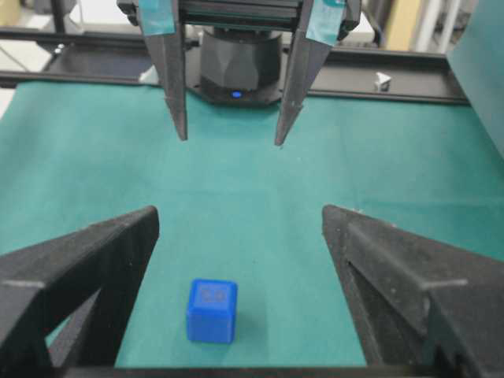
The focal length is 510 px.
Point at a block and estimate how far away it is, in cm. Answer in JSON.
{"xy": [211, 310], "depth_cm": 40.4}
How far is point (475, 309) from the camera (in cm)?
8.0
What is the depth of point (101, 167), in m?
0.59
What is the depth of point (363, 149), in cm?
67.3
